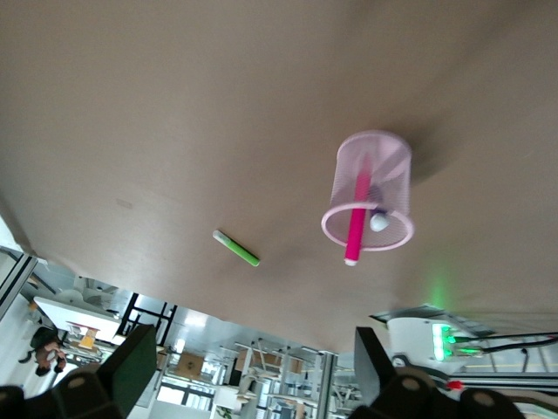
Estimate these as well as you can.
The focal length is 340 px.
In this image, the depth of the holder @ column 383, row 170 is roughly 32.2 centimetres.
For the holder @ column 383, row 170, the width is 7.2 centimetres.
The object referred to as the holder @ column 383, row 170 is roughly 12.5 centimetres long.
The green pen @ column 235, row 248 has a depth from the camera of 63.2 centimetres.
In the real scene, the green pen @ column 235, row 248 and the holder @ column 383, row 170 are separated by 37.6 centimetres, point to point.
